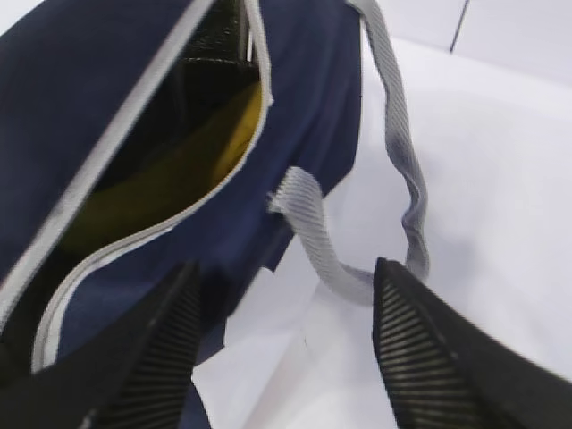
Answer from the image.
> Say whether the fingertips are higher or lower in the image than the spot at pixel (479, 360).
Higher.
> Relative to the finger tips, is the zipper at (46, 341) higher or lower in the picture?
Lower.
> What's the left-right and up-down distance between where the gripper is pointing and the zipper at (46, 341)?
Left by 6.9 cm, down by 1.8 cm.
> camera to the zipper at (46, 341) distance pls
12.8 cm.
